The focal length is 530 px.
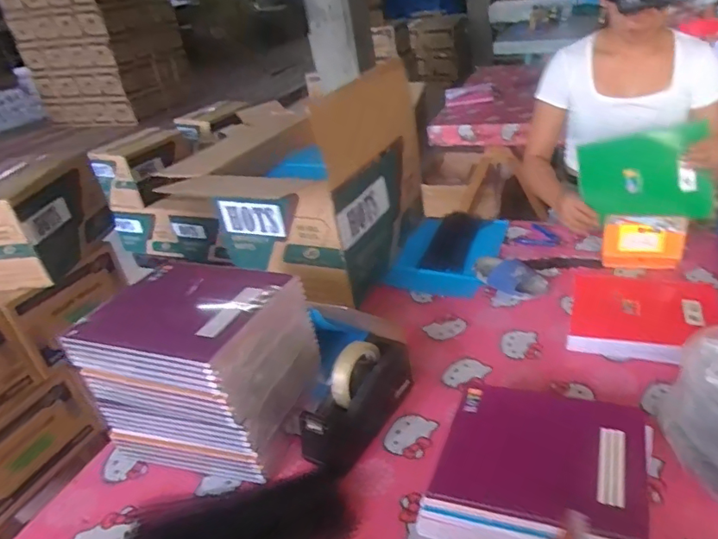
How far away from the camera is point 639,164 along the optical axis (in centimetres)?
102.8

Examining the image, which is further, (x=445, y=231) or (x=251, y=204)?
(x=445, y=231)

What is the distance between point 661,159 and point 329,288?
0.753 metres

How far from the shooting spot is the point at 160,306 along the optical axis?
2.989ft

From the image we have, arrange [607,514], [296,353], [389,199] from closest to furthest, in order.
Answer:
[607,514] < [296,353] < [389,199]

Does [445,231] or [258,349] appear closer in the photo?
[258,349]

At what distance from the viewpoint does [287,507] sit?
74.7 cm

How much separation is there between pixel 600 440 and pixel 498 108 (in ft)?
6.972

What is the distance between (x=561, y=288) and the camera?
1052 millimetres

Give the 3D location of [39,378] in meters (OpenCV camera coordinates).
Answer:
(-1.062, 0.369, 1.954)

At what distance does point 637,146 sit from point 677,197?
0.140 meters

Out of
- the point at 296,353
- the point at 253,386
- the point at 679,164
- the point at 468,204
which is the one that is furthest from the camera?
the point at 468,204

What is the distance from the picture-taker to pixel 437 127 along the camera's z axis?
2.327 metres

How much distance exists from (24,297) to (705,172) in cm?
204.4

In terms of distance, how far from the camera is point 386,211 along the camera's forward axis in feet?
3.976

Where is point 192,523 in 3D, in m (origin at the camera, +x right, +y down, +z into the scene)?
(-0.223, 0.348, 0.764)

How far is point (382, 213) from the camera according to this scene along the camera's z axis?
47.22 inches

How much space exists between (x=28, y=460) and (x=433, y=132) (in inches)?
77.66

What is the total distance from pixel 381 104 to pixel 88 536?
87.9 cm

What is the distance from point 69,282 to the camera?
2121 mm

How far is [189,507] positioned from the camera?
799 millimetres

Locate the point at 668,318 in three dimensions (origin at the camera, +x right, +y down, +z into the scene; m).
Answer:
(0.690, 0.108, 1.092)

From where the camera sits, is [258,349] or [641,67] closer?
[258,349]
